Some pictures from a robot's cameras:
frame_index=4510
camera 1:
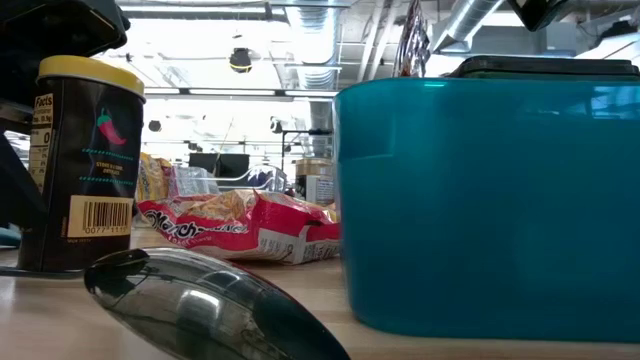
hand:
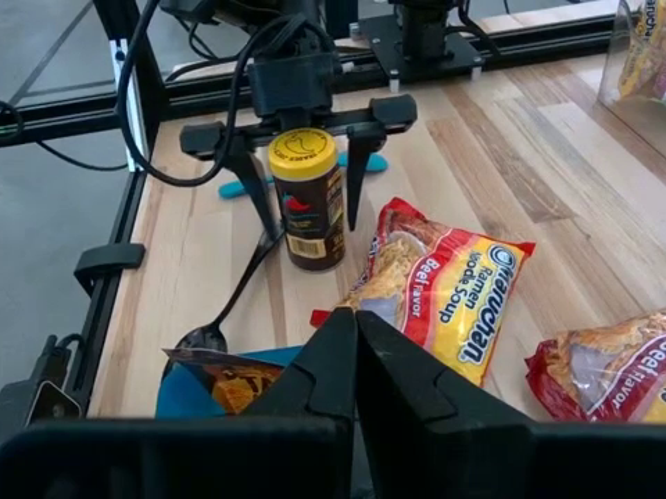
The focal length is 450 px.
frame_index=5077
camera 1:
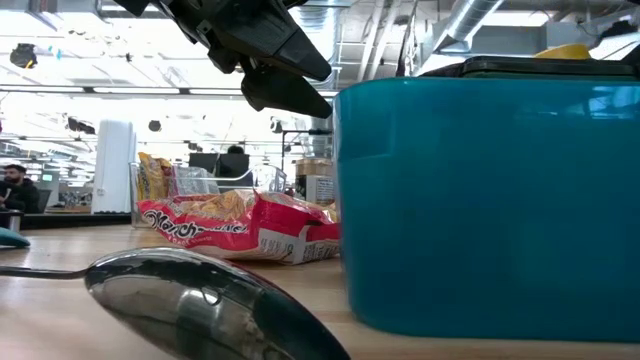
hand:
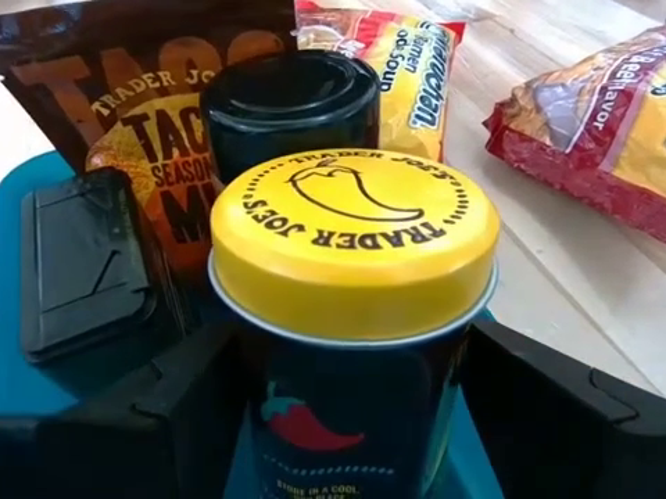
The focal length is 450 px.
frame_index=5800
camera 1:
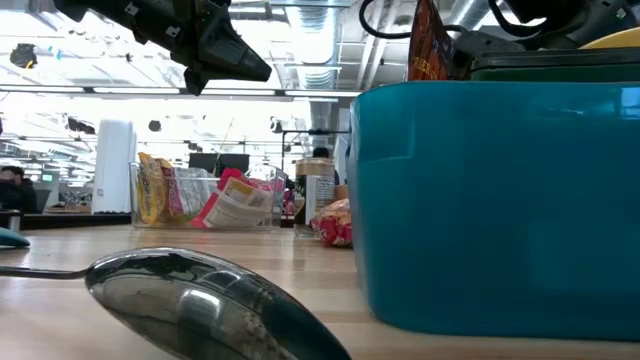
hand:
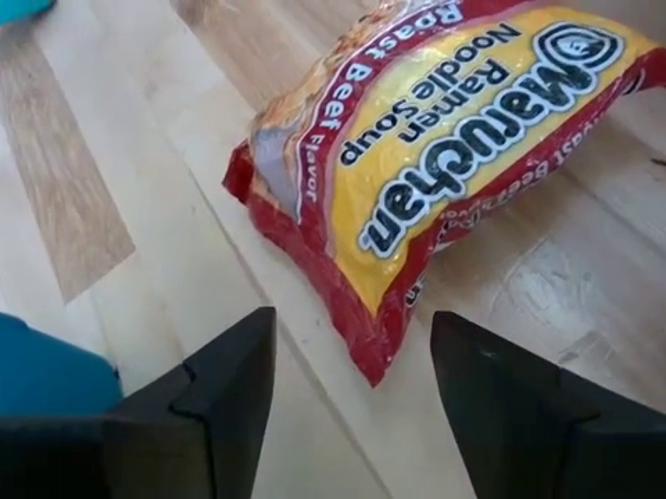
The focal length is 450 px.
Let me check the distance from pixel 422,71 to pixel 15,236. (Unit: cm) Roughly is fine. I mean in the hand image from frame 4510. Just about 182 centimetres.
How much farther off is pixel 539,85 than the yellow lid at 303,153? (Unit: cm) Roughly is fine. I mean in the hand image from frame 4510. I'd say 26 centimetres.
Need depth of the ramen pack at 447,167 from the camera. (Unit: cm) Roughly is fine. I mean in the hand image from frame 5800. Depth: 12 centimetres.
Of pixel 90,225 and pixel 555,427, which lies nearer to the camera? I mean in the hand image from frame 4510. The closer one is pixel 555,427.
